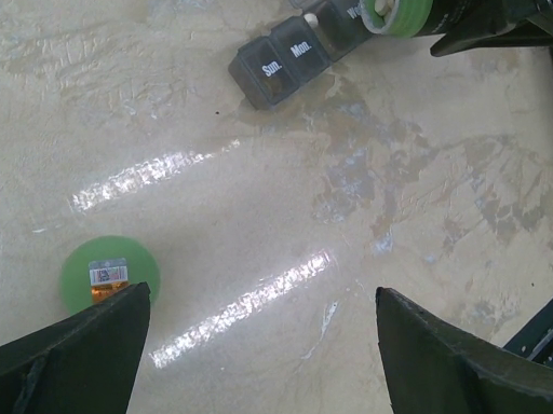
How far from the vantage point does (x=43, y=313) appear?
21.8 centimetres

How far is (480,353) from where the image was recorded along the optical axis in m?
0.085

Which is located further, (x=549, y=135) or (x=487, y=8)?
(x=549, y=135)

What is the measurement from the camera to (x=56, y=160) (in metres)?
0.228

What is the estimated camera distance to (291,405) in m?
0.269

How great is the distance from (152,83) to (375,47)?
0.175 metres

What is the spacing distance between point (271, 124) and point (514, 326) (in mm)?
283

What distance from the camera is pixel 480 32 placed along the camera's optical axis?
237mm

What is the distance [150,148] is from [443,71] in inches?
9.99

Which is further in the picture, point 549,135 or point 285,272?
point 549,135

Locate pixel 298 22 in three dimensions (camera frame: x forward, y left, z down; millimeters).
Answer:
(275, -14, -119)

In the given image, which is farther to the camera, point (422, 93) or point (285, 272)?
point (422, 93)

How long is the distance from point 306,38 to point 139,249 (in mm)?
169

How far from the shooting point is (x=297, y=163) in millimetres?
290

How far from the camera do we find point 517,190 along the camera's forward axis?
1.260 ft

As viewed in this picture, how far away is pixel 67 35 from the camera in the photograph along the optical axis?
238 mm

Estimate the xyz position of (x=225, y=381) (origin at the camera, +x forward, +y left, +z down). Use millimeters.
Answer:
(253, 31, 107)
